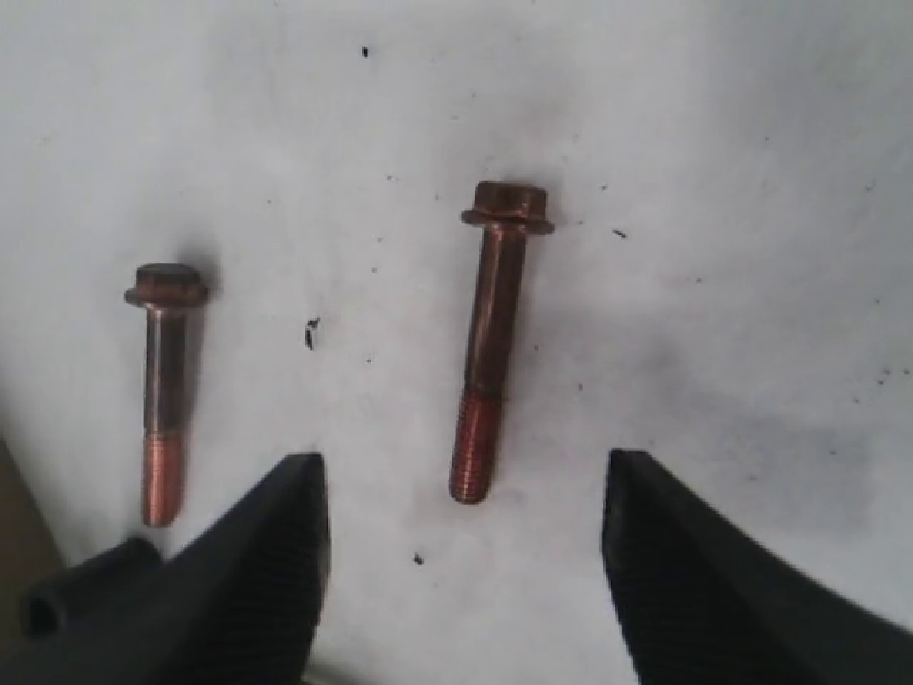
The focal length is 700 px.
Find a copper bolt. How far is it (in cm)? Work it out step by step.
Position in the image: (490, 344)
Opposite edges: (497, 444), (508, 183)
Span in the image = √((508 − 497)² + (444 − 183)²) = 261 px
Physical span ≈ 6.0 cm
Distance from the camera = focal length × physical span / span in the image = 700 × 6.0 / 261 = 16.1 cm
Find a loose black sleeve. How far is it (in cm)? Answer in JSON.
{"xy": [72, 607], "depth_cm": 18.0}
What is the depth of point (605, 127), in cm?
15.0
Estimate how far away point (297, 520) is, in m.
0.100
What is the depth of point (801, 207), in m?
0.139
